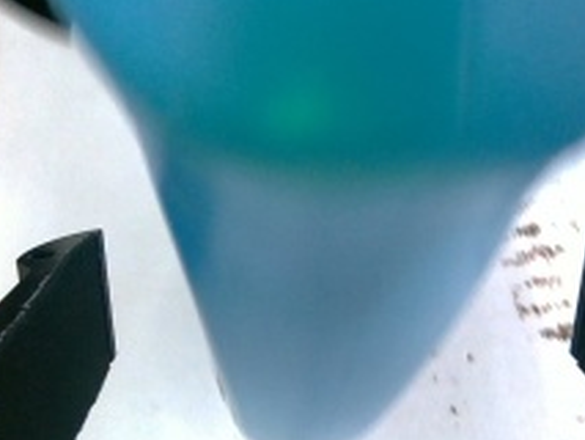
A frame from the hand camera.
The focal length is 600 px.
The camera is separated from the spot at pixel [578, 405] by 0.223 m.
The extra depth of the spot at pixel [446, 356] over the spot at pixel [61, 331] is 0.146 m.
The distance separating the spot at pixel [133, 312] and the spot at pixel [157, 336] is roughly 0.015 m.
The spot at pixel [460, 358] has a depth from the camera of 0.230 m.
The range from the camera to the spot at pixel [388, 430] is 0.219 m.
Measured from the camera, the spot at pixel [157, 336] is 0.233 m away.
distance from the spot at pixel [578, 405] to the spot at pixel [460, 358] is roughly 0.046 m
